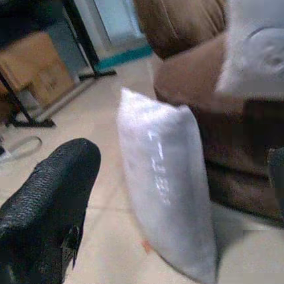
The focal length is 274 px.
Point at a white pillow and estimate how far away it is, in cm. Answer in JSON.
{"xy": [168, 182], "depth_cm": 50.1}
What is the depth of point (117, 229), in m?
0.79
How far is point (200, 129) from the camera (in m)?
0.54
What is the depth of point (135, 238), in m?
0.75
